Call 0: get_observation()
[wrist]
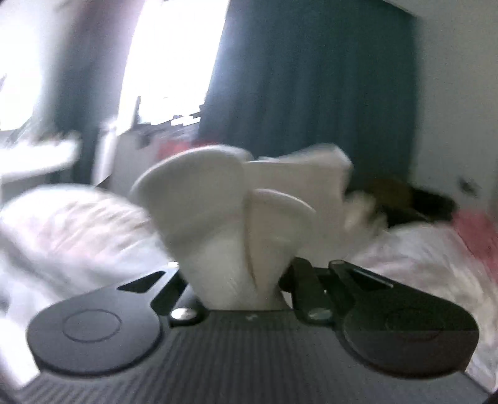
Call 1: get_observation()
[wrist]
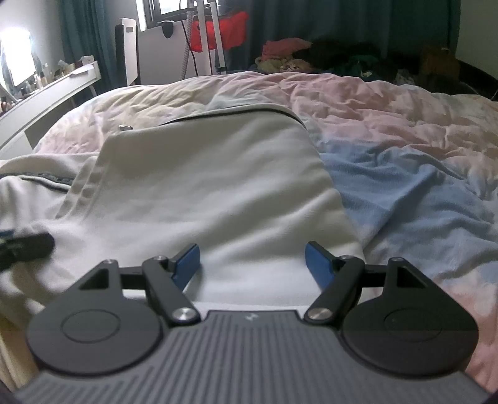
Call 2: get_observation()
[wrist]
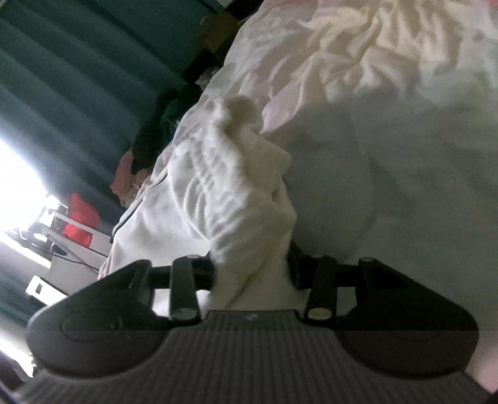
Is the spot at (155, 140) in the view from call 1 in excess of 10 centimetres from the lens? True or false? True.
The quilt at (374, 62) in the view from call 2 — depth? 20 centimetres.
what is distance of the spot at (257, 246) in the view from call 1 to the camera 16 centimetres.
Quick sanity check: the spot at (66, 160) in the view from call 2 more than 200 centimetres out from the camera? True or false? False.
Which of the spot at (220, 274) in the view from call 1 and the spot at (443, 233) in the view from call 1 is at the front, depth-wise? The spot at (220, 274) in the view from call 1.
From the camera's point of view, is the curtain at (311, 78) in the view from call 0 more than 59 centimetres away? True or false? True.
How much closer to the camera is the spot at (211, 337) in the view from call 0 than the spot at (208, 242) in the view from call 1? 12 centimetres.
